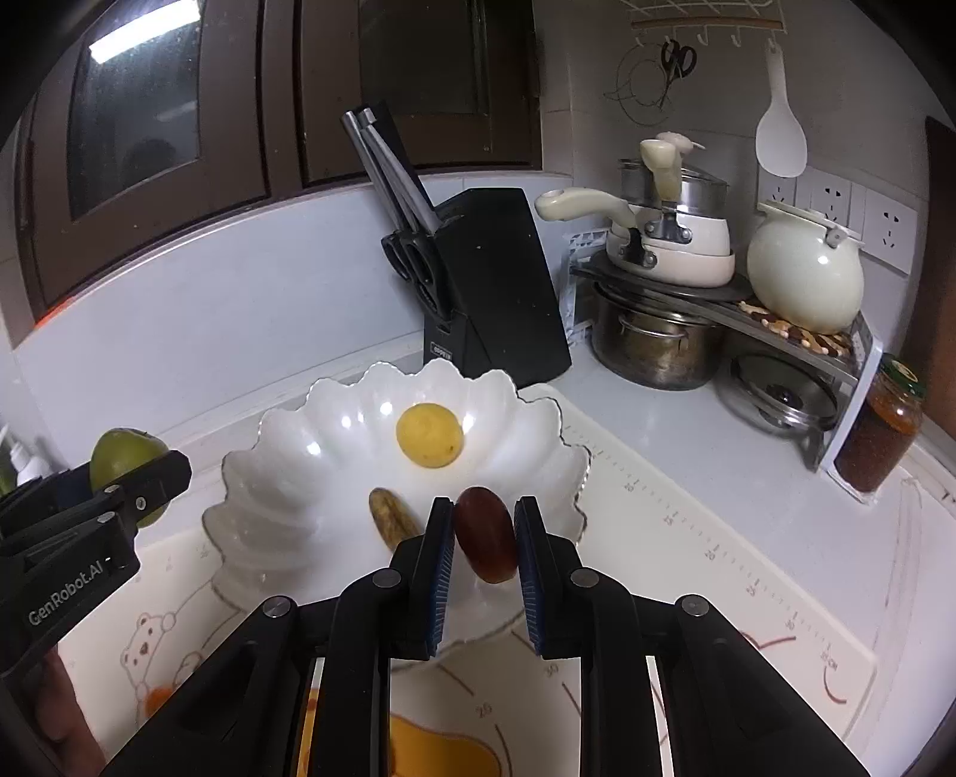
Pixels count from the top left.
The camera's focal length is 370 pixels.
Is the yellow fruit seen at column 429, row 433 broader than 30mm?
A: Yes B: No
A: Yes

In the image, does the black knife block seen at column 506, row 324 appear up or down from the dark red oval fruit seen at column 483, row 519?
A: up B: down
A: up

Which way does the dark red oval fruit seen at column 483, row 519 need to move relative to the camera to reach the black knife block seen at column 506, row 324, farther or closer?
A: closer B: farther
B: farther

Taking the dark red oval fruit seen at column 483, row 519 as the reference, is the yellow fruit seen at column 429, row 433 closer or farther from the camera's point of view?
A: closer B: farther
B: farther

